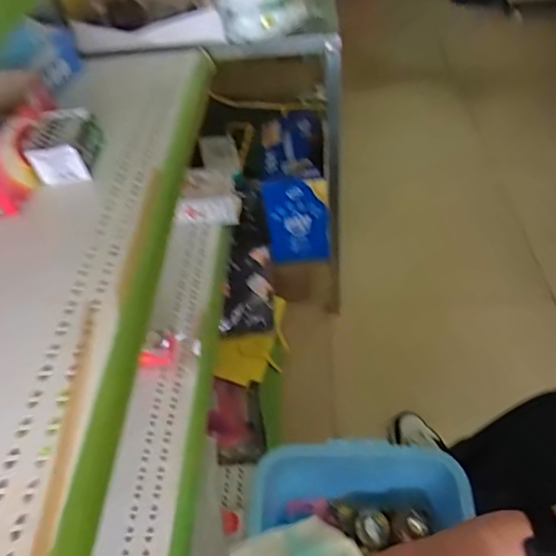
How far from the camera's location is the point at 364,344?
6.215 ft

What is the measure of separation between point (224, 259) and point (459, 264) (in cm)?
109.1

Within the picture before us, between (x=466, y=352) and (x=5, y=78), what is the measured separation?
143.8 centimetres

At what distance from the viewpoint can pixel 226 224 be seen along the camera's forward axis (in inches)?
37.43

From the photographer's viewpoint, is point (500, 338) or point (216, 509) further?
point (500, 338)

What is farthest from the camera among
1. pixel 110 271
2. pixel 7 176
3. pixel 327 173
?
pixel 327 173

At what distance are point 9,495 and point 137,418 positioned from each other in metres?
0.338

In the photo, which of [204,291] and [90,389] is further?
[204,291]

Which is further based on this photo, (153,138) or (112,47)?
(112,47)

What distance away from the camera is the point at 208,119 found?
1619mm

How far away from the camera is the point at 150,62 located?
844 mm

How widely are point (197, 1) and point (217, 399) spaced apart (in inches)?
29.00

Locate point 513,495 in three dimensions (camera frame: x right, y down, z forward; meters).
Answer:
(0.381, 0.352, 0.838)

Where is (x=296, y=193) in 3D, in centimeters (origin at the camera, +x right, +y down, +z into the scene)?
(3.8, -17.4, 106.7)

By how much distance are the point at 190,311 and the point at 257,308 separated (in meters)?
0.312

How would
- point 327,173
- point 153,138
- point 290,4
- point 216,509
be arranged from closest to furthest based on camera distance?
1. point 153,138
2. point 290,4
3. point 216,509
4. point 327,173

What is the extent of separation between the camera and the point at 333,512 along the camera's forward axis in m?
0.964

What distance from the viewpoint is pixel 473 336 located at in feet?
5.267

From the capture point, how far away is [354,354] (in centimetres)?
188.1

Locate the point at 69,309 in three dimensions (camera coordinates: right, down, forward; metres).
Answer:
(-0.197, 0.030, 0.491)

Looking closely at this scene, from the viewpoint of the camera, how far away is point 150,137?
672 mm

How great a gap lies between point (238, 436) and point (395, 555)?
0.666 metres

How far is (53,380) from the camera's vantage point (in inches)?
17.35
